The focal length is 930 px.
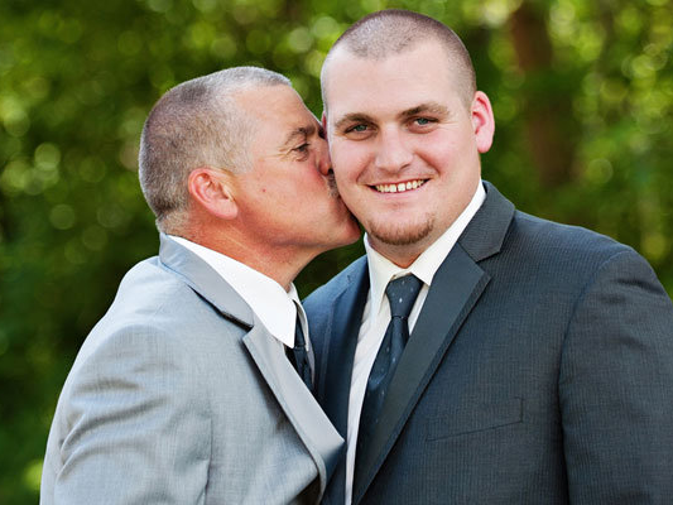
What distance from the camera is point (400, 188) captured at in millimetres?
2589

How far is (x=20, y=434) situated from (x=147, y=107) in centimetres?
323

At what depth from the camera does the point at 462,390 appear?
2.29 metres

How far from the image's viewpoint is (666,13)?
6.49 m

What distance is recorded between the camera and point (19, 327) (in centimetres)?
831

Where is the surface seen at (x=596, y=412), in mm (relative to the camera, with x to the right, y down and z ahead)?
(591, 363, 2102)

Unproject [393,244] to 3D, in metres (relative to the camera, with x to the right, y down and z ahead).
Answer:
(0.16, -0.02, 2.60)

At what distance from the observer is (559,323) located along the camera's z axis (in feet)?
7.30

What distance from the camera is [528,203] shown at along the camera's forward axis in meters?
7.24

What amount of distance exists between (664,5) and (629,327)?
5018mm

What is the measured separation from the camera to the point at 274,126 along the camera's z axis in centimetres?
281

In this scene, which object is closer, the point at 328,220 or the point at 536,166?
the point at 328,220

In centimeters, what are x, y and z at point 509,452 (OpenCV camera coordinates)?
(41, 47, 219)

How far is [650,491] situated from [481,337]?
0.55m

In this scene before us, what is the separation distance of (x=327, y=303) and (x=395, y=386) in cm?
72

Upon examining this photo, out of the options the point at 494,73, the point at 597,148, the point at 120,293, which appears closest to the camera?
the point at 120,293

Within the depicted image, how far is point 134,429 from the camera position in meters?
2.11

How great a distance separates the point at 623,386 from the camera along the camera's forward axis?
2.09 meters

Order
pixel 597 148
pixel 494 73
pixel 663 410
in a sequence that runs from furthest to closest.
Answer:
pixel 494 73, pixel 597 148, pixel 663 410

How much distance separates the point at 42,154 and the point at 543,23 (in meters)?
4.56

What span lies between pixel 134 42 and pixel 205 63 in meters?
0.66

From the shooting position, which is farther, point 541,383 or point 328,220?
point 328,220

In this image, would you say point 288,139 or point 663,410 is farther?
point 288,139
